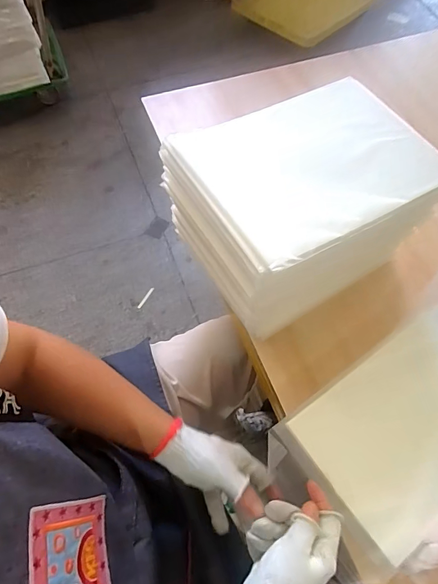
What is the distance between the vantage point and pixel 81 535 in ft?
0.86

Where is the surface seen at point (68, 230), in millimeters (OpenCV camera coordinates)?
(-655, -264, 1653)

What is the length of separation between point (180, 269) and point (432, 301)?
44.74 inches

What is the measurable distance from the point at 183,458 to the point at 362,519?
21.3 centimetres

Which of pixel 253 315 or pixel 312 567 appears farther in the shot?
pixel 253 315

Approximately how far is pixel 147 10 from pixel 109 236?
1.48 m

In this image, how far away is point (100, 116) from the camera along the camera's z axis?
1.90 metres

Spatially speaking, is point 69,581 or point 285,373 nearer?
point 69,581

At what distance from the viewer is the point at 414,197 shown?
1.286ft

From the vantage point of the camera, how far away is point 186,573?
0.43 meters

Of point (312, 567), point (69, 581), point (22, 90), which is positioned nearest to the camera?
point (69, 581)

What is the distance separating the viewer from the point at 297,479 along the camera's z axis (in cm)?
42.6

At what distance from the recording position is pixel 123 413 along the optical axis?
40.2 centimetres

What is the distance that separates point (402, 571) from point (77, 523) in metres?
0.35

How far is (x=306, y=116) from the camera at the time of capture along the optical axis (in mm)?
433

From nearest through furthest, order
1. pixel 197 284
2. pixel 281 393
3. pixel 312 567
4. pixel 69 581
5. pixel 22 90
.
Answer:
1. pixel 69 581
2. pixel 312 567
3. pixel 281 393
4. pixel 197 284
5. pixel 22 90

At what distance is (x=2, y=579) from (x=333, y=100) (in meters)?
0.53

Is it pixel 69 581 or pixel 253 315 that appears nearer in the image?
pixel 69 581

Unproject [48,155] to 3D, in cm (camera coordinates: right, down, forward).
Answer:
(-81.1, -64.0, 183.1)

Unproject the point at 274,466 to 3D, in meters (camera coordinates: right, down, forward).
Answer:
(0.066, 0.208, 0.432)

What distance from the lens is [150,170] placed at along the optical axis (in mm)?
1761

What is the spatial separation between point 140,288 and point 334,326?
3.612ft

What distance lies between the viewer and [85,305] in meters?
1.49
